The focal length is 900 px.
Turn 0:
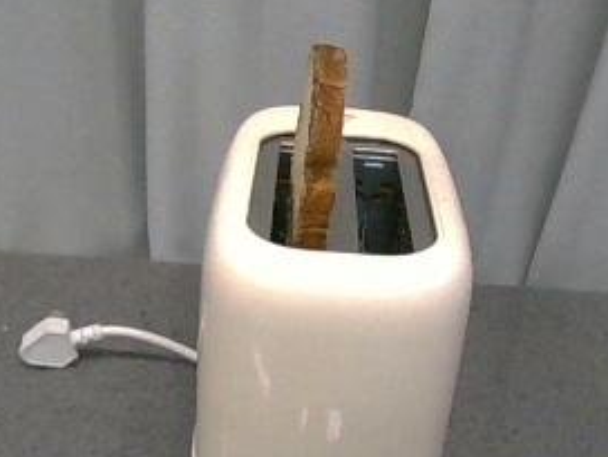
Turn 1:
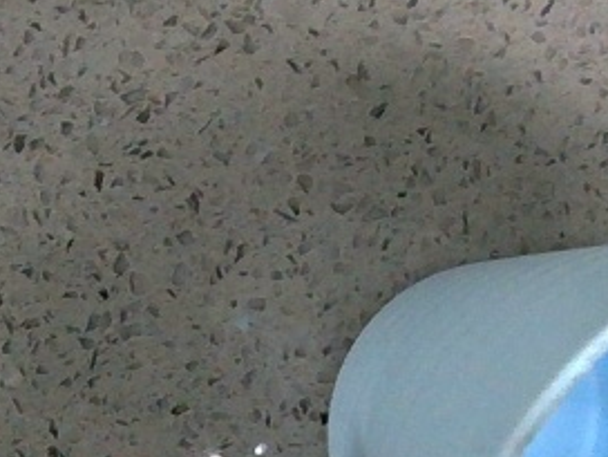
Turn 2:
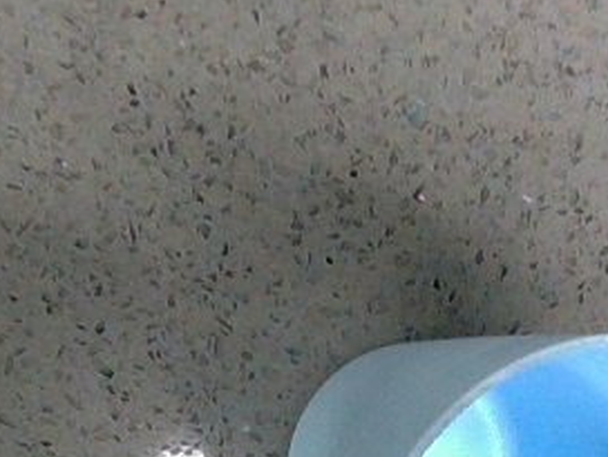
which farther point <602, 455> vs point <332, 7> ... point <332, 7>
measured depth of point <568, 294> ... 21.8 centimeters
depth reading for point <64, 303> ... 18.7 centimeters
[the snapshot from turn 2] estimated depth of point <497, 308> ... 21.2 centimeters
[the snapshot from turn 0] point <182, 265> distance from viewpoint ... 73.2 centimeters
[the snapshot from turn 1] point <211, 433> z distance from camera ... 15.0 centimeters
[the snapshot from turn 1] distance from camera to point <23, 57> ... 14.2 centimeters
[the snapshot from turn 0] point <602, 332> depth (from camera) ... 68.5 centimeters
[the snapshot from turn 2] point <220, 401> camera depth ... 19.5 centimeters
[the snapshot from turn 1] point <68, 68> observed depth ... 14.4 centimeters
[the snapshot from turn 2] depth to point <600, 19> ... 22.5 centimeters
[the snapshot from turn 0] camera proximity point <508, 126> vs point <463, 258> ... point <463, 258>
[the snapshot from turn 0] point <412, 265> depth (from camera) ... 40.7 centimeters
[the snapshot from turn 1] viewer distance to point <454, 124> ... 15.9 centimeters
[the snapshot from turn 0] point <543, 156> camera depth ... 69.9 centimeters
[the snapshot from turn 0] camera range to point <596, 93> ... 65.3 centimeters
